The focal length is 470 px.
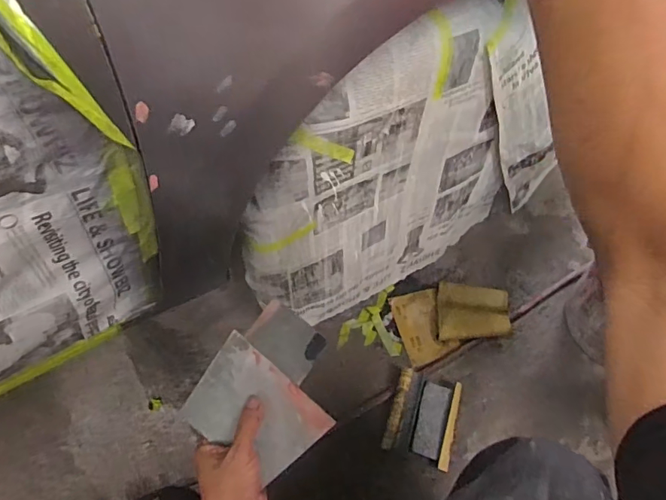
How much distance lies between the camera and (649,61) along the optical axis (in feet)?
0.672

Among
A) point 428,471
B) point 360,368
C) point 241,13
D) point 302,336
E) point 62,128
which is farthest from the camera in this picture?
point 360,368

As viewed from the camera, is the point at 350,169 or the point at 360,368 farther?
the point at 360,368

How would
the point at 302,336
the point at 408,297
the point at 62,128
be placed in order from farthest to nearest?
the point at 408,297, the point at 302,336, the point at 62,128

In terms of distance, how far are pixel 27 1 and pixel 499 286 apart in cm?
92.1

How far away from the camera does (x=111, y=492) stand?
0.763 meters

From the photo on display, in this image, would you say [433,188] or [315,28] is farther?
[433,188]

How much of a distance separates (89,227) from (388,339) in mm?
618

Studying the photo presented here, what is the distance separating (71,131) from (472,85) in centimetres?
50.8

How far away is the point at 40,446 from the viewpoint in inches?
30.99

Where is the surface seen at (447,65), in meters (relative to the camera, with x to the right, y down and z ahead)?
(0.142, -0.229, 0.587)

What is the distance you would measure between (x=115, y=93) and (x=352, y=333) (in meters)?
0.662

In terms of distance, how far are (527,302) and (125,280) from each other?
790 mm

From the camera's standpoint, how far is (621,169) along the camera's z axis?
235mm

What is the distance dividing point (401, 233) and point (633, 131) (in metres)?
0.623

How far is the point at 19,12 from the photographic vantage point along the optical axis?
294 mm

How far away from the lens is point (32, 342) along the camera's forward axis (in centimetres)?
46.8

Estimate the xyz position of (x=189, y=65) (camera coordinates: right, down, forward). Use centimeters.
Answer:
(-12.2, -15.7, 40.3)

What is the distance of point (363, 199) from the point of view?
70.0 cm

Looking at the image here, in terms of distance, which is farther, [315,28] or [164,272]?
[164,272]

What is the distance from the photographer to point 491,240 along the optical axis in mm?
1030

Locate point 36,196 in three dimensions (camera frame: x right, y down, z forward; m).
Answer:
(-0.240, -0.043, 0.383)

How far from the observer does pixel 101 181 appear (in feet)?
1.353
